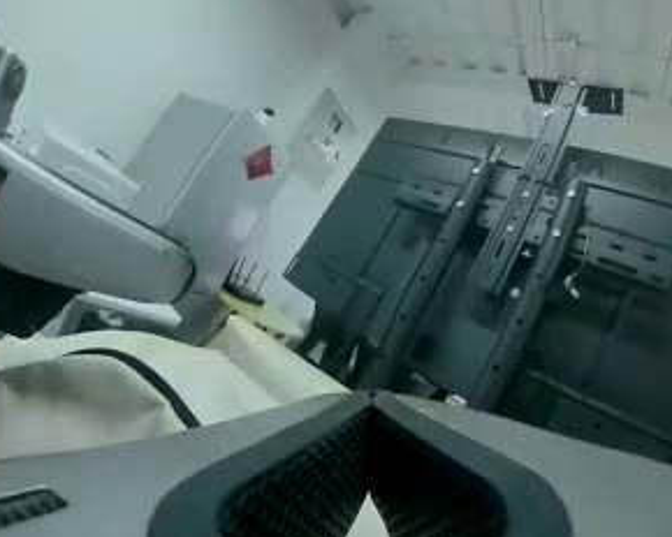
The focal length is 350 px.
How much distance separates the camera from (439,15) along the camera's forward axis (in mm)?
2004

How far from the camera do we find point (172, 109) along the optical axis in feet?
5.509

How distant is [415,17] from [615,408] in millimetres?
2680

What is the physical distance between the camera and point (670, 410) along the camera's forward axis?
1.538ft

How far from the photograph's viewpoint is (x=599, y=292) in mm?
612

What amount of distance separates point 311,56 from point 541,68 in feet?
5.406

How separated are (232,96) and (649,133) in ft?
9.254

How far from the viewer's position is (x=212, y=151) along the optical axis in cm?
146.6

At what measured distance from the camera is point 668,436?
1.492 feet

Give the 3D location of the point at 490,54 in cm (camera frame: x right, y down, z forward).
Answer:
(111.6, -155.4, 210.3)

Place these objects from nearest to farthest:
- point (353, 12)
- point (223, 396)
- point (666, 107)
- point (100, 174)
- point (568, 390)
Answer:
point (223, 396) → point (568, 390) → point (100, 174) → point (666, 107) → point (353, 12)

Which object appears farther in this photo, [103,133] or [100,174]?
[103,133]

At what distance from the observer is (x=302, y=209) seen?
2.524 meters

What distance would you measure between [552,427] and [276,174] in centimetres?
164.3

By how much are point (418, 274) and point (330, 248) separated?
1.392ft

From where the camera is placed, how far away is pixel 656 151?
1850 millimetres

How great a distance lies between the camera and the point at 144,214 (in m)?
1.520

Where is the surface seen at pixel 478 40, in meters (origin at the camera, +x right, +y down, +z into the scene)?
(1.007, -1.623, 2.043)

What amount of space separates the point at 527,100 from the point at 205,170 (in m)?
2.162

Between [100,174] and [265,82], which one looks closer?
[100,174]

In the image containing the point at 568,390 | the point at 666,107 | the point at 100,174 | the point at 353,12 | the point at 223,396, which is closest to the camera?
the point at 223,396

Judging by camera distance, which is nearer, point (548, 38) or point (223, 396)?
point (223, 396)

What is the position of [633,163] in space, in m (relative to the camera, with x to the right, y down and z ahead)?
(0.741, -0.241, 0.666)
